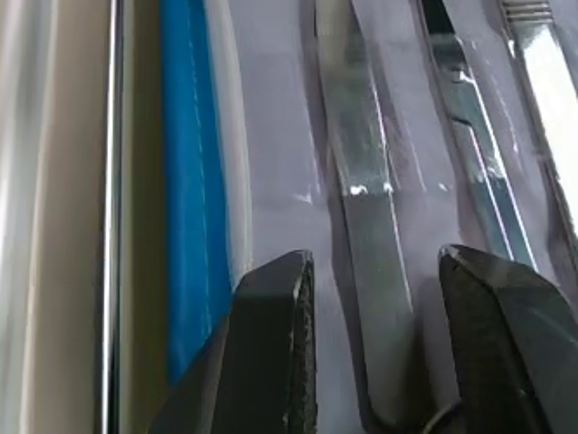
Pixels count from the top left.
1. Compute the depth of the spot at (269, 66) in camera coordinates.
12.6 cm
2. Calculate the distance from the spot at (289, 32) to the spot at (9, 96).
5.9 cm
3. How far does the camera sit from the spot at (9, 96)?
14.1 cm
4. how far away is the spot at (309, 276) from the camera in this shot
9.6 cm
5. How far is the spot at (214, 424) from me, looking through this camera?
6.5 cm
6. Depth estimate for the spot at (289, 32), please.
13.1 cm
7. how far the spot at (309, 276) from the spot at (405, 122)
3.8 cm
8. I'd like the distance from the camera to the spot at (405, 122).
11.9 cm
